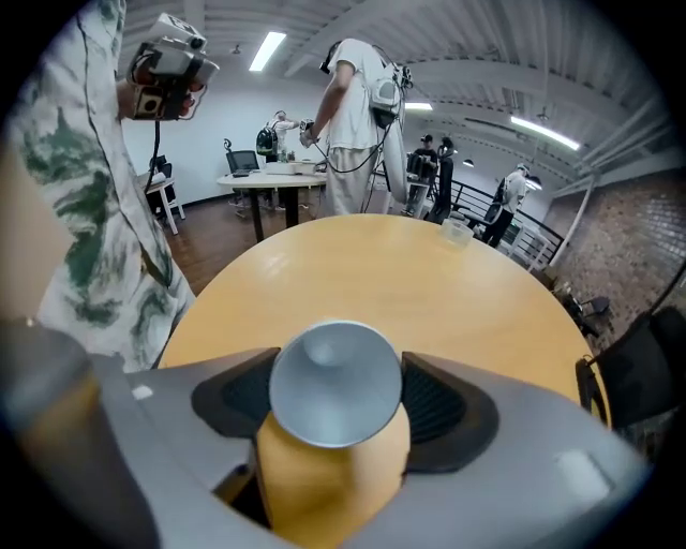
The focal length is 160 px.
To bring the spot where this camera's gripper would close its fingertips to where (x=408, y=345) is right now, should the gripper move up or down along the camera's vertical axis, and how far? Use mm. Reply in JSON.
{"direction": "down", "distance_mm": 31}

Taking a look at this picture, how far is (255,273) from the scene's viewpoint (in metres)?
0.233

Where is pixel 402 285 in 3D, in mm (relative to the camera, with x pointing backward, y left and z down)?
(-255, -97, 21)

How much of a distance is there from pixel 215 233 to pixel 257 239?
1.007 m

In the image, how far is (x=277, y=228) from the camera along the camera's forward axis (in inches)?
78.95

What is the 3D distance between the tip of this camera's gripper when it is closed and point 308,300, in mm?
109

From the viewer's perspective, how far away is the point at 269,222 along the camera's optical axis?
7.107ft

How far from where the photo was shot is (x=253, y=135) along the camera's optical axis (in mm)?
2645

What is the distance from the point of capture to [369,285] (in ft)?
0.803

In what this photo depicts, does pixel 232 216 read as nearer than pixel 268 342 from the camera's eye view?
No

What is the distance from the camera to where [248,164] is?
6.586 ft

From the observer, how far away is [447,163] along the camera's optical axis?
98.3 cm

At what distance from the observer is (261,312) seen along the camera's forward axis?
0.182m

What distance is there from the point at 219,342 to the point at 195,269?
1.731 meters

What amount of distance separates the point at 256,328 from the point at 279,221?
2.347 m

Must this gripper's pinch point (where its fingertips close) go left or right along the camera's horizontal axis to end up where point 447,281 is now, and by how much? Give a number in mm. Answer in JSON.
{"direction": "right", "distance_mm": 207}

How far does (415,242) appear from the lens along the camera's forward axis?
39.6cm

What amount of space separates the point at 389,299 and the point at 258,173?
1524 millimetres

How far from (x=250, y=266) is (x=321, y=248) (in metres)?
0.135

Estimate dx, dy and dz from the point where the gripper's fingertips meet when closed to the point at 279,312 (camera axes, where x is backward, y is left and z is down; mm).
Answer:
(-79, 71, -5)

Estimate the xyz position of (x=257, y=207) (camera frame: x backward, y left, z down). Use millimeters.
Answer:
(-1261, 747, -572)

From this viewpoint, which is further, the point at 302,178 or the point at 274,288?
the point at 302,178

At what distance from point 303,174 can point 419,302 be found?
1.279 m

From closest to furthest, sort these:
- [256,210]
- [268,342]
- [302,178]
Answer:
[268,342] → [302,178] → [256,210]

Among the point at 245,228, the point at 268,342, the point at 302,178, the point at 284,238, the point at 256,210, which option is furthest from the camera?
the point at 245,228

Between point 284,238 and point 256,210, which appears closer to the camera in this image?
point 284,238

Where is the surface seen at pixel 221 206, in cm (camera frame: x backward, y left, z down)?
(-269.7, 248.2, -135.4)
